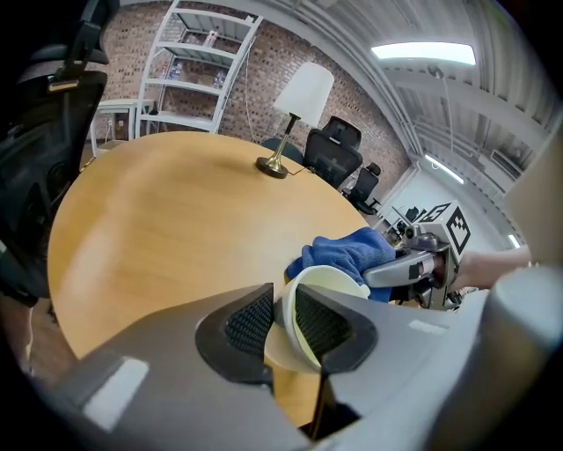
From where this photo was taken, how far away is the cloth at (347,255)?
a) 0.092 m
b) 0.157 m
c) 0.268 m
b

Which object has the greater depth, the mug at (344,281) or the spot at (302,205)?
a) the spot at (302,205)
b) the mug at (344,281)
a

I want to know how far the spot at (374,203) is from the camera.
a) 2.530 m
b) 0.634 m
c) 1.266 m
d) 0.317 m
a

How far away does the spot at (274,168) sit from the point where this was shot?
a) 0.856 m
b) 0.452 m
b

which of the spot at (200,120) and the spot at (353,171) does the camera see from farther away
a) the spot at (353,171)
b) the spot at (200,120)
b

